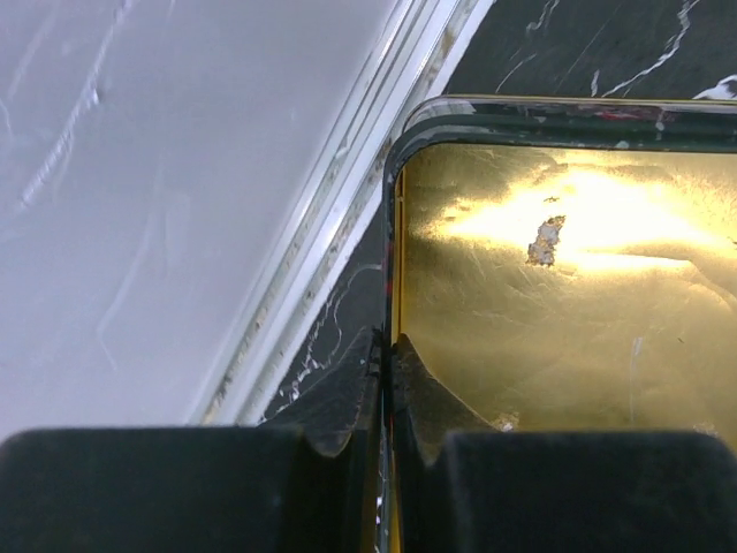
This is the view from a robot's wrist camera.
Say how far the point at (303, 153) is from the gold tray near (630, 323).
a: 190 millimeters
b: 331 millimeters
a
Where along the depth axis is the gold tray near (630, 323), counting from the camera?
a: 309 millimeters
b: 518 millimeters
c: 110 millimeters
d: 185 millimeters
d
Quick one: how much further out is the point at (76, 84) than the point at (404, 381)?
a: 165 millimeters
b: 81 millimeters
a
